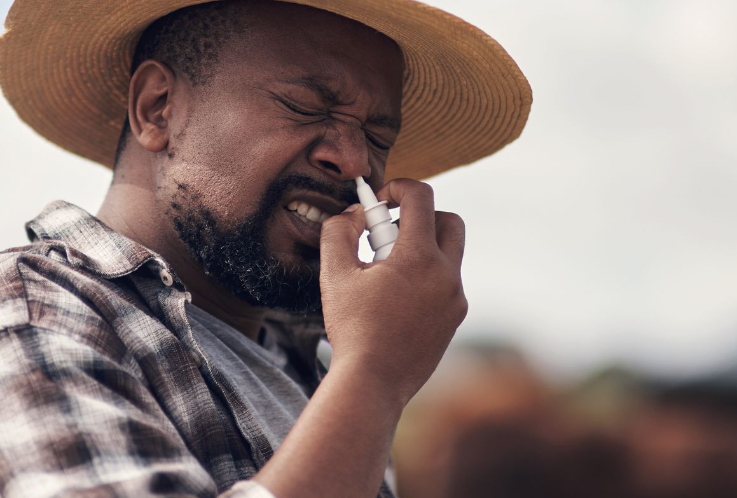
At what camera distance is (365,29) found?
1.84 m

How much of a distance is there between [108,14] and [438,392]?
228 inches

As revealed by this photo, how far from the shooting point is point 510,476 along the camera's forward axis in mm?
6492

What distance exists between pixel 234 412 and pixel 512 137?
1163mm

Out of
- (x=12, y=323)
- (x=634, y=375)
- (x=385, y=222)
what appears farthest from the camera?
(x=634, y=375)

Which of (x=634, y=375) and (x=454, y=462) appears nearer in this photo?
(x=454, y=462)

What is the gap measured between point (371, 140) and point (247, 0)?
358mm

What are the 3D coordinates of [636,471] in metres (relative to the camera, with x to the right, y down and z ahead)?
(1.85, 1.53, 6.67)

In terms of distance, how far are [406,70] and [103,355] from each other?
1142 millimetres

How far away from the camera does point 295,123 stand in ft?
5.64

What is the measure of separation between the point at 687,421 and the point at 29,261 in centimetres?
650

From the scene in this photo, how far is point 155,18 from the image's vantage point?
1936mm

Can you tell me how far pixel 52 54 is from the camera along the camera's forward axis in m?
2.03

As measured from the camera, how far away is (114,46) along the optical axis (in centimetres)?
203

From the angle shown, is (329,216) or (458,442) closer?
(329,216)

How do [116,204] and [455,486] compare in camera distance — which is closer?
[116,204]

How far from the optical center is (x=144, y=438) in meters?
1.16

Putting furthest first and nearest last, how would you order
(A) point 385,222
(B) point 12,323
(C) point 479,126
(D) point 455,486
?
(D) point 455,486
(C) point 479,126
(A) point 385,222
(B) point 12,323

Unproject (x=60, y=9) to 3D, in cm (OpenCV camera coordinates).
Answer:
(-60, -47, 186)

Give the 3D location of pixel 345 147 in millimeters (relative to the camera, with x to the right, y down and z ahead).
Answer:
(-42, -185, 1734)

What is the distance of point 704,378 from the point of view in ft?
25.4

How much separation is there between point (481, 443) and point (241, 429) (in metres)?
5.32

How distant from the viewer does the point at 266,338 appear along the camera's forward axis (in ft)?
7.11
